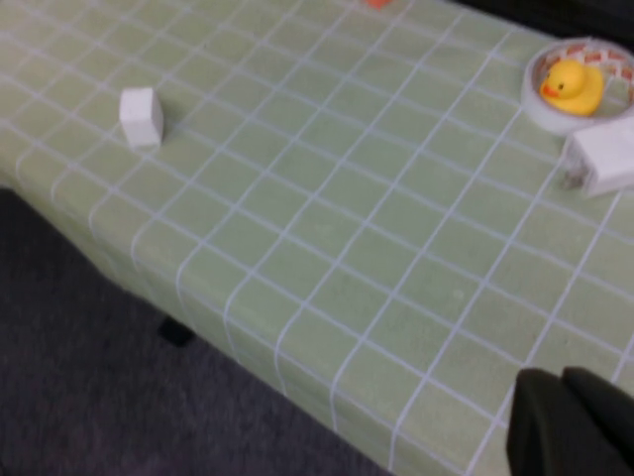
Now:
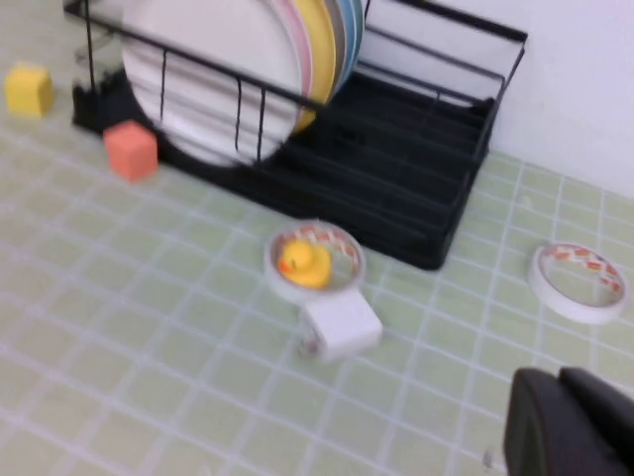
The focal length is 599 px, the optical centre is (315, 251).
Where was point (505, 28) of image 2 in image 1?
out of view
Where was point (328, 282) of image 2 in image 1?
[599, 109]
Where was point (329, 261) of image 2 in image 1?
[602, 85]
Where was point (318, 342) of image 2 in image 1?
[585, 175]
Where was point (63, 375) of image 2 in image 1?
[323, 198]
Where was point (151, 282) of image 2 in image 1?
[400, 112]
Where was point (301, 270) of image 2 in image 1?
[569, 94]
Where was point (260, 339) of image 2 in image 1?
[516, 171]
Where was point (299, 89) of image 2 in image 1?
out of view
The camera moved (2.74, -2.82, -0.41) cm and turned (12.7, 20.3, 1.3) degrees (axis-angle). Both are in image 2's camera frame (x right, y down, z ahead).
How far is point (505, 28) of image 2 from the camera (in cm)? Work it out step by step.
In image 1: out of view, so can't triangulate
Depth by eye ≈ 66.8 cm
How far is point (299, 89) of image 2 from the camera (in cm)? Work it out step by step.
In image 1: out of view, so can't triangulate
Depth by eye ≈ 55.7 cm
